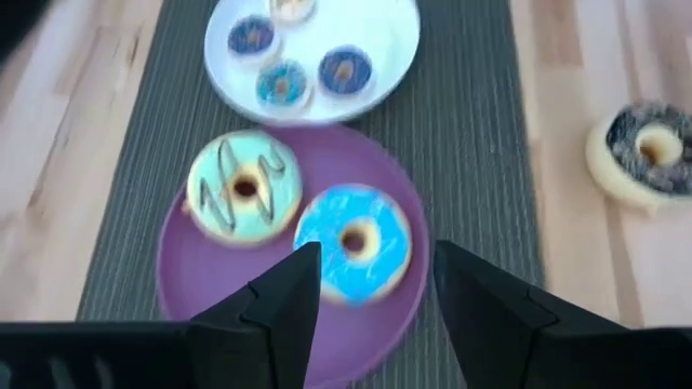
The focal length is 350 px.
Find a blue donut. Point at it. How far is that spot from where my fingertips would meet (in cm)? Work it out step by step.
Where the fingertips would meet: at (381, 259), depth ~ 11.0 cm
Blue donut: at (361, 275), depth ~ 23.1 cm
Forward = object depth - fingertip depth = 23.1 - 11.0 = 12.1 cm
Right of the fingertips ~ -0.1 cm
Down from the fingertips ~ 3.1 cm
Distance = sqrt(forward**2 + right**2 + down**2) = sqrt(12.1**2 + (-0.1)**2 + 3.1**2) = 12.5 cm
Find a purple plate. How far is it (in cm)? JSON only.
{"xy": [205, 269], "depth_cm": 26.4}
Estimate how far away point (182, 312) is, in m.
0.25
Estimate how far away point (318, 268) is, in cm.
10.0
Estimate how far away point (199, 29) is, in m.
0.36
